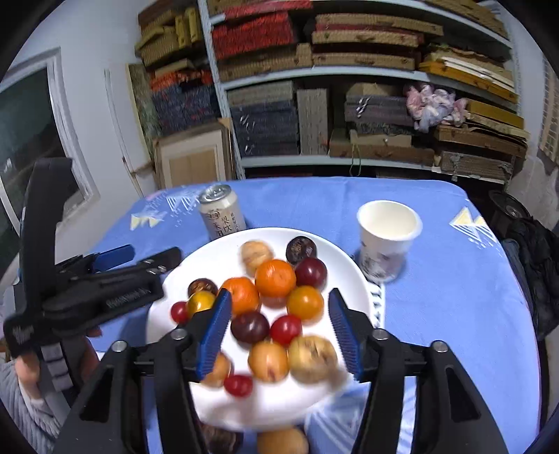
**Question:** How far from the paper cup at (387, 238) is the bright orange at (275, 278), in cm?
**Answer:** About 12cm

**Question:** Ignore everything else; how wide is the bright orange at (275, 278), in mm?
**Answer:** About 43mm

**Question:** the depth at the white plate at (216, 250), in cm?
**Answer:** About 30cm

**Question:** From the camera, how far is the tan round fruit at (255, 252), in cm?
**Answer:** About 27cm

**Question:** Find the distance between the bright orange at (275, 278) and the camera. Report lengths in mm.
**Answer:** About 218mm

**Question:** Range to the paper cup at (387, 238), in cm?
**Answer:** About 19cm

